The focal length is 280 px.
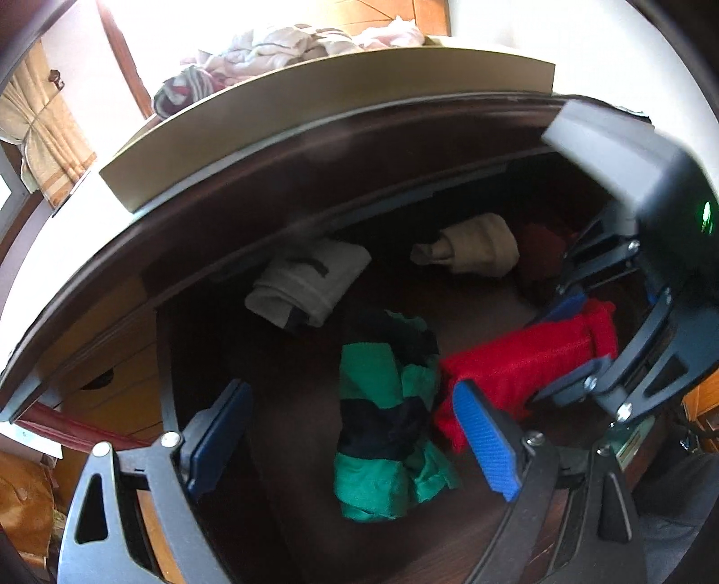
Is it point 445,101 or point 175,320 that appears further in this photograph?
point 175,320

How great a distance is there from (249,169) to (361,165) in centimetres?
5.1

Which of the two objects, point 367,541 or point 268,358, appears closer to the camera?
point 367,541

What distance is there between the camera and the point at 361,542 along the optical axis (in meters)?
0.138

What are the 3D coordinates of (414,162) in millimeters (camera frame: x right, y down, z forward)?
(32, -75, 125)

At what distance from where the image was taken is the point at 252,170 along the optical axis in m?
0.094

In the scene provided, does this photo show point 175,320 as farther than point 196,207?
Yes

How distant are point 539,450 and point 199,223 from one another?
154 mm

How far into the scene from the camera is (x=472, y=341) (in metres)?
0.194

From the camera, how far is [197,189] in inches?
3.60

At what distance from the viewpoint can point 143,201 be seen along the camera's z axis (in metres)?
0.091

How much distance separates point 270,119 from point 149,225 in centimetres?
6.7

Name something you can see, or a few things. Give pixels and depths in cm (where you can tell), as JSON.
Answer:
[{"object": "green-and-black striped underwear", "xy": [387, 404]}, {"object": "grey-white roll", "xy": [311, 282], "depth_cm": 19.9}, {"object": "dark drawer floor", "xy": [279, 359], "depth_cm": 21.6}, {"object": "beige roll", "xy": [476, 244], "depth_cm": 19.5}, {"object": "dark red garment", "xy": [539, 255], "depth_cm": 18.9}]

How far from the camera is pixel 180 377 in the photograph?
145mm

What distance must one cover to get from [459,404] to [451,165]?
129 millimetres

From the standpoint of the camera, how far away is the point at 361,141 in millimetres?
103

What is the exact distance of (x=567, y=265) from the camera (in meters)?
0.121

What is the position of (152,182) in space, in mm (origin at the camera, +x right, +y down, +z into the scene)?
(-87, -54, 87)
